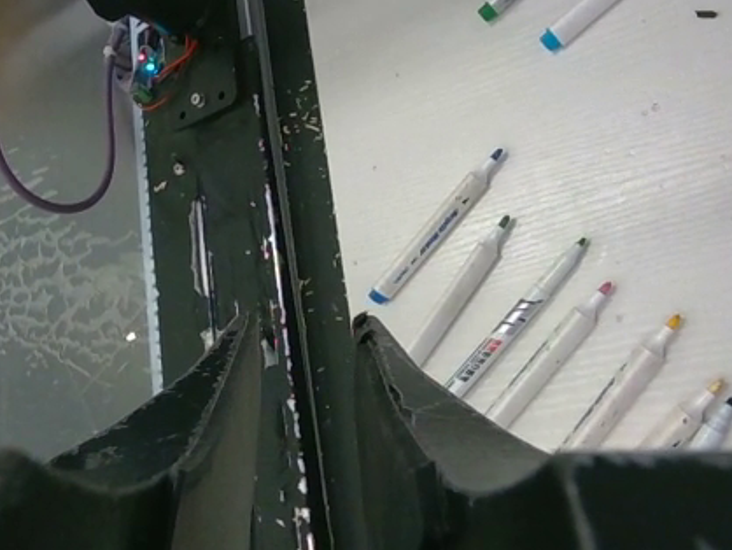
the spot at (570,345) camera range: 35 cm
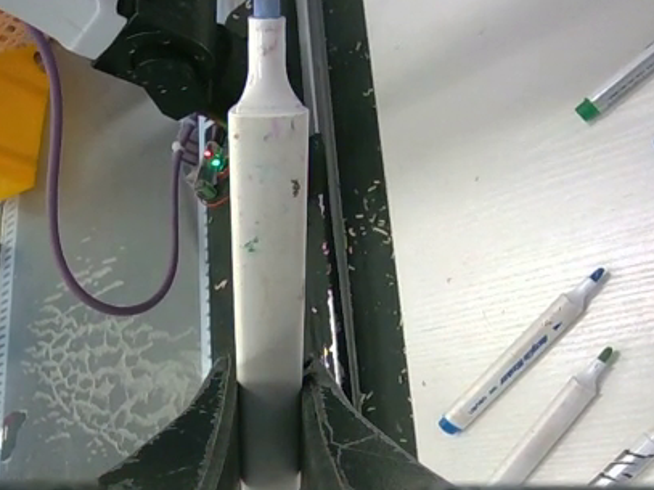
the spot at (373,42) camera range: 44 cm
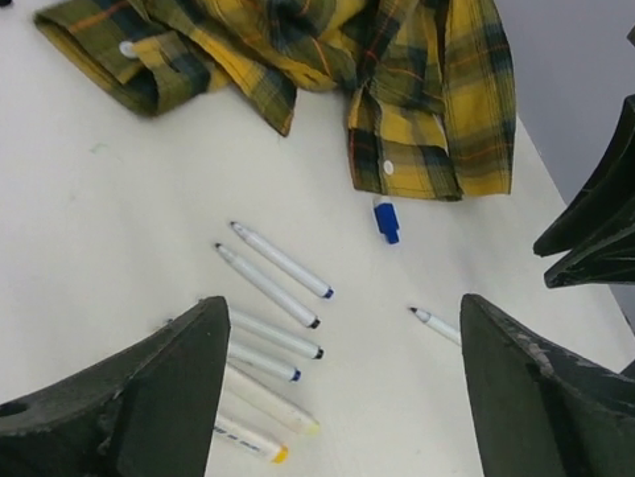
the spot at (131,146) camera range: 33 cm
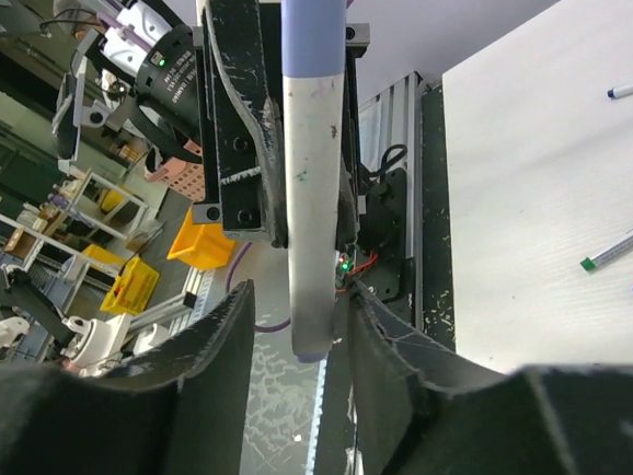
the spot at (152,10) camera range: 40 cm
